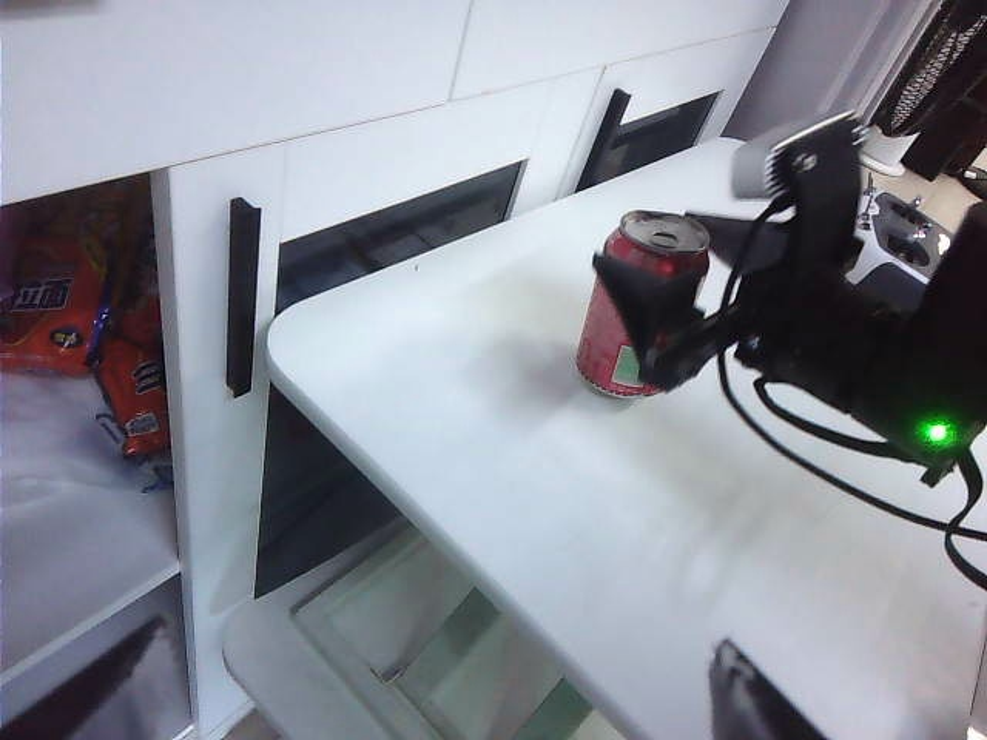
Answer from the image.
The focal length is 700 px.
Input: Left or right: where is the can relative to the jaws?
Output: right
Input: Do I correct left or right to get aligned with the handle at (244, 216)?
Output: left
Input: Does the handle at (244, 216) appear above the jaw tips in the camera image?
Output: yes
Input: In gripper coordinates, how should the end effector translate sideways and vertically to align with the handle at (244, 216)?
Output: left 136mm, down 32mm
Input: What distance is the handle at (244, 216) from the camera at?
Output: 381mm
